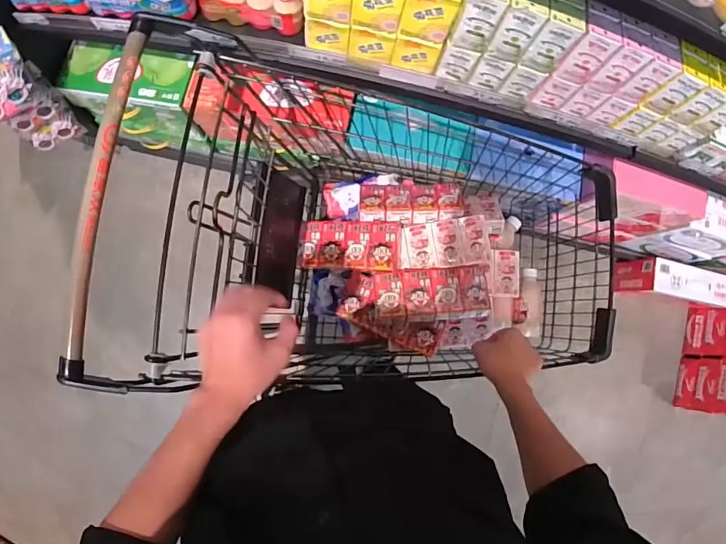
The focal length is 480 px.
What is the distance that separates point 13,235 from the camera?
46.69 inches

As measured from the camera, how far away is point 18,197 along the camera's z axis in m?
1.201

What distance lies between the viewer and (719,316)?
118.5 centimetres

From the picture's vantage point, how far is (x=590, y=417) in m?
1.307

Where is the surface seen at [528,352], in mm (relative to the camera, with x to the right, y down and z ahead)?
(216, 111, 595)

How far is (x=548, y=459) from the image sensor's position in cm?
44.5

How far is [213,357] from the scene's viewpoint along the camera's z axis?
431 millimetres

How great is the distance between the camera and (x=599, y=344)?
2.169 ft

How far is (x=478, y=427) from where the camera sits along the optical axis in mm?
1282

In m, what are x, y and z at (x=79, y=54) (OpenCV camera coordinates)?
(-0.639, -0.457, 0.833)

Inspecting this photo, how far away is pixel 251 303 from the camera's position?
0.454 meters
